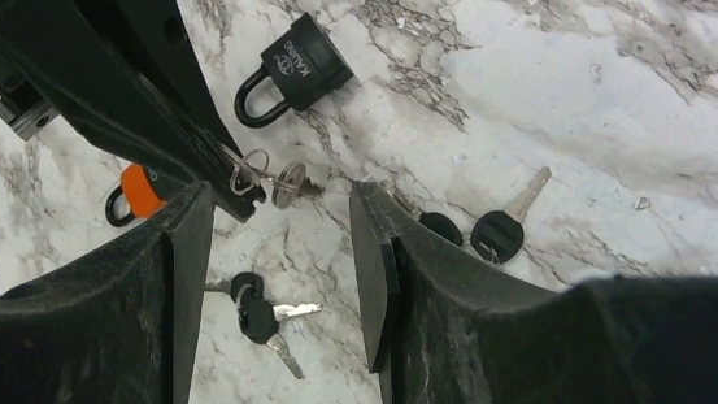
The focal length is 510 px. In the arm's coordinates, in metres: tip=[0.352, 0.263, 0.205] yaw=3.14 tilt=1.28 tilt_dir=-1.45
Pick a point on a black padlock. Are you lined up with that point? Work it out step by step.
Black padlock: at (297, 69)
Where the gripper would land, going straight down: (407, 260)
Gap right in the image: about -0.058 m
Gap up in the image: about 0.128 m
Image right, in the arm's axes = (cos(yaw), sin(yaw)) = (cos(3.14), sin(3.14)) = (-1.000, 0.002)
Image up, in the arm's axes = (-sin(yaw), cos(yaw)) = (-0.002, -1.000)
Move = gap right * image right + gap up * image up = -0.058 * (-1.000, 0.002) + 0.128 * (-0.002, -1.000) = (0.058, -0.128) m
New position = tip + move = (0.352, 0.263) + (0.058, -0.128) = (0.410, 0.135) m
Length of the move = sqrt(0.058^2 + (-0.128)^2) = 0.141 m
Lined up (within 0.02 m)? 0.141 >= 0.02, so no
